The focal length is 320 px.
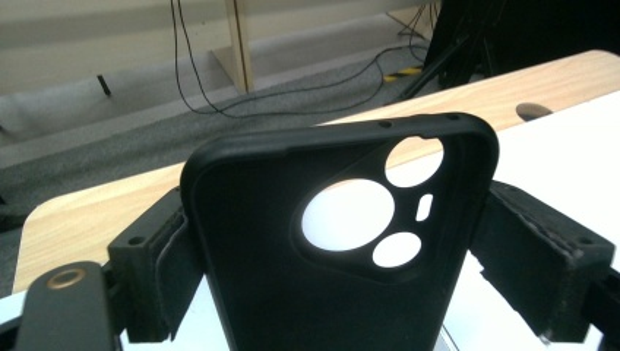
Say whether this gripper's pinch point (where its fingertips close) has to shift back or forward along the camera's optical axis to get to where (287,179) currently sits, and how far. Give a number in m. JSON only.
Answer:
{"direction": "back", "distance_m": 0.039}

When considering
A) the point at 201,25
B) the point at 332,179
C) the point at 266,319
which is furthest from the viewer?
the point at 201,25

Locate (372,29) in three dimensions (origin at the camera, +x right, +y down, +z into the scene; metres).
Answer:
(0.401, -0.923, 2.010)

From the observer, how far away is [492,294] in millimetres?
219

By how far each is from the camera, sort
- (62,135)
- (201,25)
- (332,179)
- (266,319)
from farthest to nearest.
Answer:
(62,135) > (201,25) > (266,319) > (332,179)

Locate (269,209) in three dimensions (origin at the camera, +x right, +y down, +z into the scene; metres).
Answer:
(-0.010, 0.009, 0.077)

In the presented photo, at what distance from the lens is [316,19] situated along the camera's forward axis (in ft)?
4.661

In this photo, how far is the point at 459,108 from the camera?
0.396 m

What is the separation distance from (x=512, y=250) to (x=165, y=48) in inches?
51.89

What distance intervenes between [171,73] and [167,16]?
55.5cm

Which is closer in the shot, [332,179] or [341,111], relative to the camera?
[332,179]

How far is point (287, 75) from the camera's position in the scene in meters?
1.640

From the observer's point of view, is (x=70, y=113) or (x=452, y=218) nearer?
(x=452, y=218)

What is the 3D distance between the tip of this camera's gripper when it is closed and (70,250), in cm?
25.1

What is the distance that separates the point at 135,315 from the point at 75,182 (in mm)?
1353

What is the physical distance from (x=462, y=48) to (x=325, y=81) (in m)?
0.641

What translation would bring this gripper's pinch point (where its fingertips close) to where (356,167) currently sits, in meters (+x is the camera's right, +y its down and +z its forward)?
(0.000, -0.008, -0.037)

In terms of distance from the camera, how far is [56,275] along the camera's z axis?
61 mm

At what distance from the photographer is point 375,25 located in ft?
6.726

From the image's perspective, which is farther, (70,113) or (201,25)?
(70,113)

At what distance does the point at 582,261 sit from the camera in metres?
0.060

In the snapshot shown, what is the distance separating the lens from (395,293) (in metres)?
0.098

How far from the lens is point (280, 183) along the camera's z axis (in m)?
0.074

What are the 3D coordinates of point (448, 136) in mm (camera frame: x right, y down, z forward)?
(32, -9, 74)

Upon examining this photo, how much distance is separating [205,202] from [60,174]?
1.411 m

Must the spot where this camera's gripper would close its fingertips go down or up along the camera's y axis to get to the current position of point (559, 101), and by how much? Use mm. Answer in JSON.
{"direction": "up", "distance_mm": 103}

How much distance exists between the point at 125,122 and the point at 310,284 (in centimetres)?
152.3
